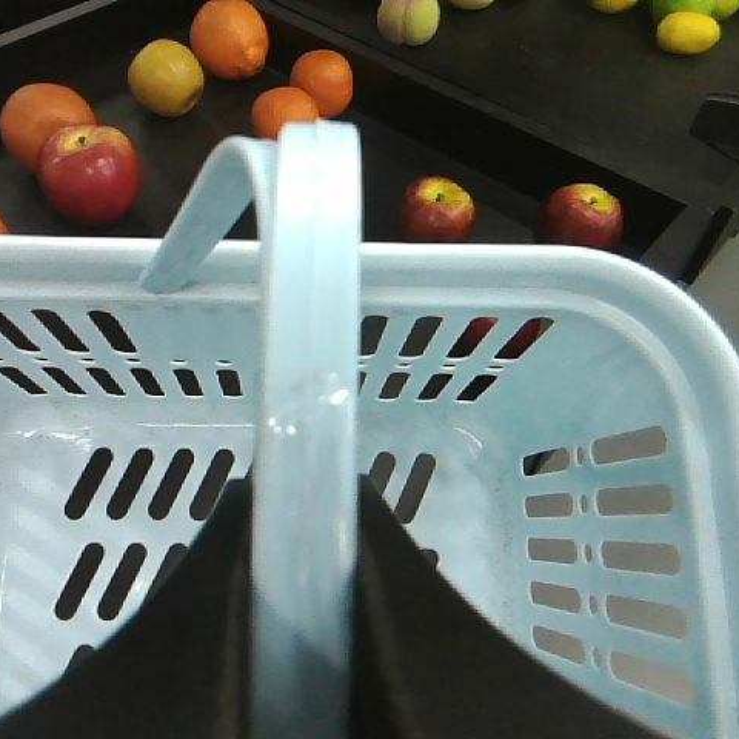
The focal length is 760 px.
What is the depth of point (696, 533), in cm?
19.8
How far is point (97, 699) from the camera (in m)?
0.066
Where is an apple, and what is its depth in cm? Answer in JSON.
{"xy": [88, 160], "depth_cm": 68.1}
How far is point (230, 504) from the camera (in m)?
0.102
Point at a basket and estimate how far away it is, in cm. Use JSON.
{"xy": [43, 414], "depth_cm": 33.2}
